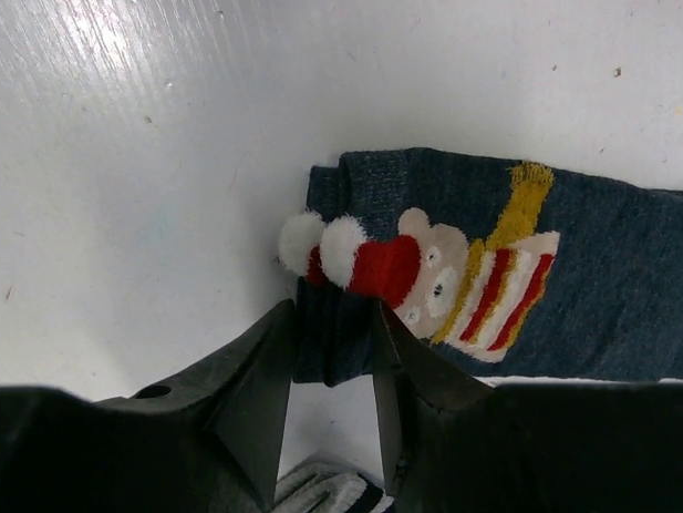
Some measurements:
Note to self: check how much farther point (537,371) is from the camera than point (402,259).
28 millimetres
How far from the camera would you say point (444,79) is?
130 millimetres
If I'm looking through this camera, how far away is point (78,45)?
111 millimetres
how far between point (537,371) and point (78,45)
184 millimetres
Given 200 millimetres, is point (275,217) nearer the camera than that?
yes
